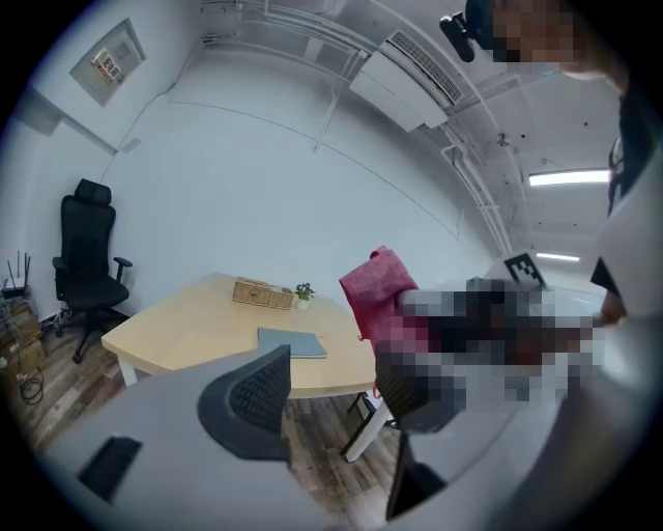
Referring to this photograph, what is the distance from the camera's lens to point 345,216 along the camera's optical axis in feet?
4.811

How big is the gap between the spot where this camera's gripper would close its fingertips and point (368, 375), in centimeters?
44.5

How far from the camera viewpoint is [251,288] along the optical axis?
717 millimetres

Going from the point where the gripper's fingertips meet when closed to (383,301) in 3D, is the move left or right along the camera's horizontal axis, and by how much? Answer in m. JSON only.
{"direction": "right", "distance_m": 0.056}

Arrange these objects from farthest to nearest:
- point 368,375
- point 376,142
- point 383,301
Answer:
1. point 376,142
2. point 368,375
3. point 383,301

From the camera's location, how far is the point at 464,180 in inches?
65.23

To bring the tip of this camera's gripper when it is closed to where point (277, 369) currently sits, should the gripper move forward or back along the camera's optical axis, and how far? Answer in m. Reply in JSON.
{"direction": "back", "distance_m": 0.036}

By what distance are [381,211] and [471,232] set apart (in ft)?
7.762

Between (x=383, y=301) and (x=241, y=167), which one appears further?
(x=241, y=167)

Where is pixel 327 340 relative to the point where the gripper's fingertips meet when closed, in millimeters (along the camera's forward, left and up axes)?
(495, 23, -260)

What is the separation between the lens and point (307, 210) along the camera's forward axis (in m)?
1.335

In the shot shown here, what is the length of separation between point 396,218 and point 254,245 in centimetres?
152.2

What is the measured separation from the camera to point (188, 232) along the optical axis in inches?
39.42

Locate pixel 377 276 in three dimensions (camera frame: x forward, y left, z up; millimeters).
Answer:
(185, -56, -14)

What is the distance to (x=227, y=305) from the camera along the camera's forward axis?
60.9 centimetres

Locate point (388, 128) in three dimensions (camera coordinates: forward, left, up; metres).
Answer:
(1.576, -0.752, 1.790)

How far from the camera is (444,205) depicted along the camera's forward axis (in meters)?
2.044

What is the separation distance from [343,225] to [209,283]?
46.71 inches

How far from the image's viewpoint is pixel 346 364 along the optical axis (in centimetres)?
46.4

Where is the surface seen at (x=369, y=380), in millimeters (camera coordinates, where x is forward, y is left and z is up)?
(401, -115, -349)

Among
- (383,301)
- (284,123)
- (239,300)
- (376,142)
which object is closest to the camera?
(383,301)

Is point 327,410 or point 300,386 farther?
point 327,410

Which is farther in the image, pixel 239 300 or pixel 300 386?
pixel 239 300

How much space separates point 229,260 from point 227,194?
1.831 ft

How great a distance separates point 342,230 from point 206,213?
47.69 inches

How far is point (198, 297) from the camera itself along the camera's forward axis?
56.4 centimetres

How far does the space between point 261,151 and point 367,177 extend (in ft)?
3.542
